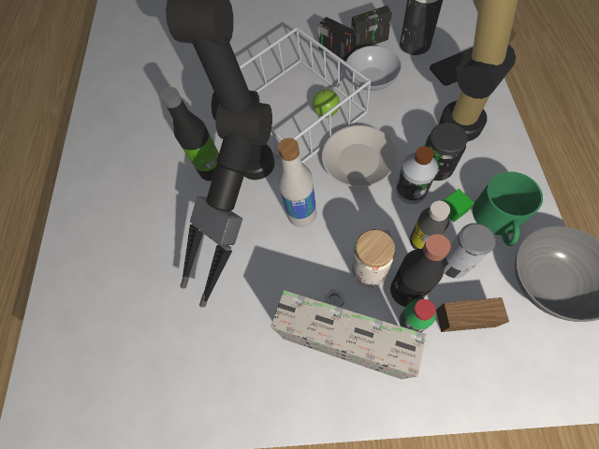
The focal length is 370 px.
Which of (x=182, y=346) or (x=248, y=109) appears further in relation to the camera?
(x=182, y=346)

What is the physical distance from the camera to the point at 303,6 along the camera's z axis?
1017 mm

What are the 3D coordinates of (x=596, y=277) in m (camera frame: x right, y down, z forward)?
(0.505, 0.090, 0.630)

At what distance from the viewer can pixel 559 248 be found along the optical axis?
0.661 meters

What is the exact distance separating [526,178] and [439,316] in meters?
0.292

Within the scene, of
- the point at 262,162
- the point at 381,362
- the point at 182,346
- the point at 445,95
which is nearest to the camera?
the point at 381,362

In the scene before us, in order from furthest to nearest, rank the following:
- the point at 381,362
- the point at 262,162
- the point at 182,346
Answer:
1. the point at 262,162
2. the point at 182,346
3. the point at 381,362

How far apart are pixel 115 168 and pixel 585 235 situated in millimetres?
944

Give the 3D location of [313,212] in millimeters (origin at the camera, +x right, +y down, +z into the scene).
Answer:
(26, -23, 714)

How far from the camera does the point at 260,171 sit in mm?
773

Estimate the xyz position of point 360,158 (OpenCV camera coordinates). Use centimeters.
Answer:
(13.1, -14.1, 79.4)

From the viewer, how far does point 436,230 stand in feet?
2.004

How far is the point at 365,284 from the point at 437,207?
0.608ft

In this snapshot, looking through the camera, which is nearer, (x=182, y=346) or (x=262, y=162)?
(x=182, y=346)

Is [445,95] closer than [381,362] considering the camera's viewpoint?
No

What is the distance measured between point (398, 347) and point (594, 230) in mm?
1482

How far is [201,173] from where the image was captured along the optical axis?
787mm

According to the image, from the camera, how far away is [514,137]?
30.88 inches

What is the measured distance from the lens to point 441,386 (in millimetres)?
605

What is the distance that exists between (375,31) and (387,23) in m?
0.030

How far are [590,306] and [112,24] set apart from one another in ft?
4.322

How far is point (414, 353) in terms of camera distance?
49.8 centimetres

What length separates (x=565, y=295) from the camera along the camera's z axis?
0.641 metres
